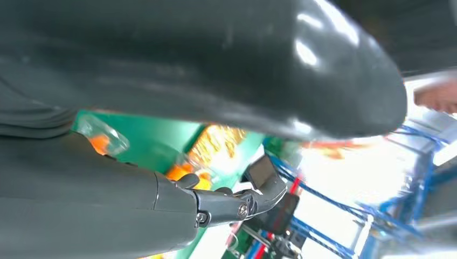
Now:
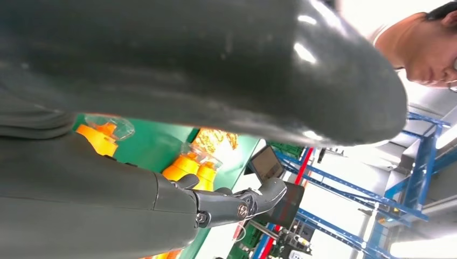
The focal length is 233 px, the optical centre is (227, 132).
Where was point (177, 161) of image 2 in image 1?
[172, 171]
